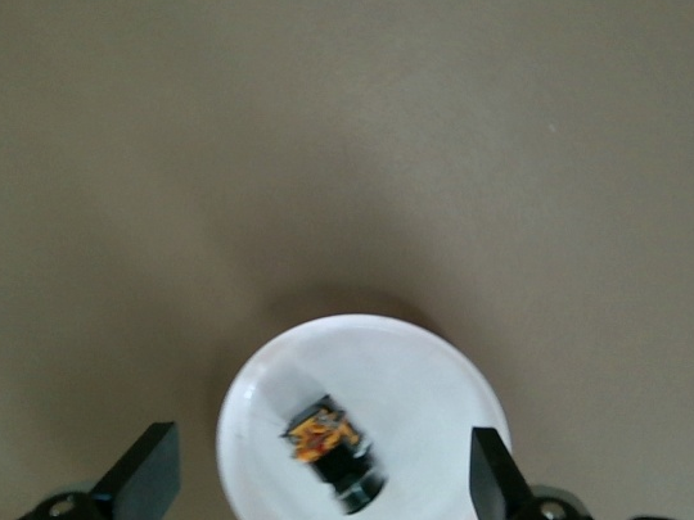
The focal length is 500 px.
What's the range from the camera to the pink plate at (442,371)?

31.0 centimetres

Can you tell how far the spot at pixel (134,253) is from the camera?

33.2 centimetres

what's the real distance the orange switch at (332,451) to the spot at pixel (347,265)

11.3 centimetres

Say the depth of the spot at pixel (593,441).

31.1 centimetres

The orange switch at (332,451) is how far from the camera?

29.8 centimetres

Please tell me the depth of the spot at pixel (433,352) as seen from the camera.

30.8 centimetres

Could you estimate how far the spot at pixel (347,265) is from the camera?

31.7 centimetres

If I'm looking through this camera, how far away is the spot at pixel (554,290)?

30.4 centimetres

